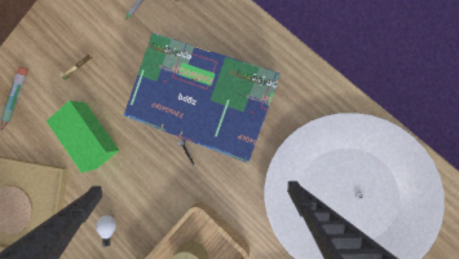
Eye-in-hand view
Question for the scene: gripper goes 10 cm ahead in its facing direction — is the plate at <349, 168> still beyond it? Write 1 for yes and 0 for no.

1

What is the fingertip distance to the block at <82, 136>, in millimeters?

371 mm

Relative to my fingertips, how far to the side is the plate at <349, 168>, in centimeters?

21.6 cm right

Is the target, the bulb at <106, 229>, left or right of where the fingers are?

left

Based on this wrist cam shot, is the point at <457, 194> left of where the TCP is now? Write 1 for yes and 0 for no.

0

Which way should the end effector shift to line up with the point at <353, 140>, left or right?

right

